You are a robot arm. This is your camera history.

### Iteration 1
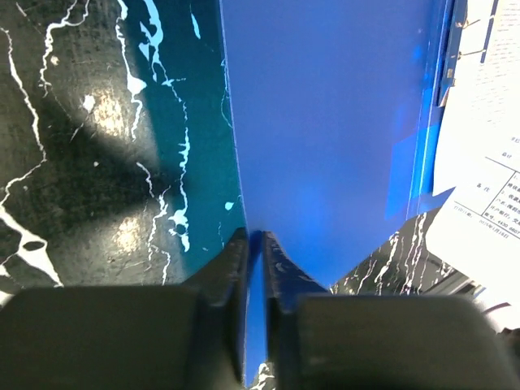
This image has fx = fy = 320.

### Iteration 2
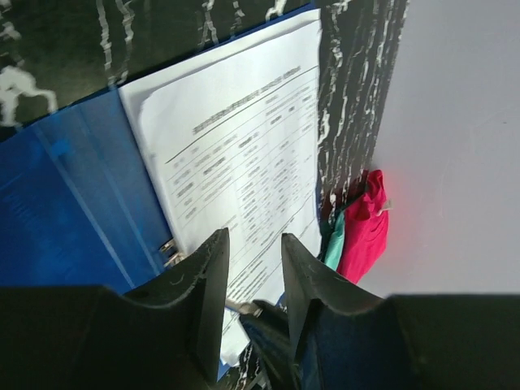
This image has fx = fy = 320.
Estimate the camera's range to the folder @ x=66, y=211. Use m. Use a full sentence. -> From the viewpoint of this photo, the folder @ x=66, y=211 is 0.153 metres away.
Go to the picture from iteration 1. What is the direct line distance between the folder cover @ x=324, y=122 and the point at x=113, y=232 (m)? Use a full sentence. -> distance from the folder cover @ x=324, y=122 to the point at x=113, y=232 is roughly 0.143 metres
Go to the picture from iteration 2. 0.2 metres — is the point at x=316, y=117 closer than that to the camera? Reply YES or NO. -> NO.
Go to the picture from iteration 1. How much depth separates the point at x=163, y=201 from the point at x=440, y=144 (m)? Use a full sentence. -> The range offset of the point at x=440, y=144 beyond the point at x=163, y=201 is 0.144 metres.
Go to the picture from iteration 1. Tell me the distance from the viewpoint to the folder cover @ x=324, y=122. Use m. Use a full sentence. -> The folder cover @ x=324, y=122 appears at a camera distance of 0.209 metres.
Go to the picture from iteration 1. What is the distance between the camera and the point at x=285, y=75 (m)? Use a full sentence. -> The depth of the point at x=285, y=75 is 0.181 metres.
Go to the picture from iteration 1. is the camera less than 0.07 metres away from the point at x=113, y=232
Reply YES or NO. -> NO.
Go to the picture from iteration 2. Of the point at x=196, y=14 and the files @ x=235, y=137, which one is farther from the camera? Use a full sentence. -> Of the files @ x=235, y=137 and the point at x=196, y=14, the one with the larger depth is the files @ x=235, y=137.
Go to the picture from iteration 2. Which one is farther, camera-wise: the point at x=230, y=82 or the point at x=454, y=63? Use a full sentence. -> When the point at x=230, y=82 and the point at x=454, y=63 are compared by camera distance, the farther is the point at x=454, y=63.
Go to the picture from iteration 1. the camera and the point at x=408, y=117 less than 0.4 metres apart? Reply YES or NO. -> YES.
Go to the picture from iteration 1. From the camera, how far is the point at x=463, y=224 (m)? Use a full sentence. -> From the lens, the point at x=463, y=224 is about 0.300 metres away.
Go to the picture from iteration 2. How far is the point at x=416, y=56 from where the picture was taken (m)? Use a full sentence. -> Relative to the camera, the point at x=416, y=56 sits at a depth of 0.572 metres.
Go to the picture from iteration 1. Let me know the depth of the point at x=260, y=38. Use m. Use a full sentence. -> From the lens, the point at x=260, y=38 is about 0.163 metres away.
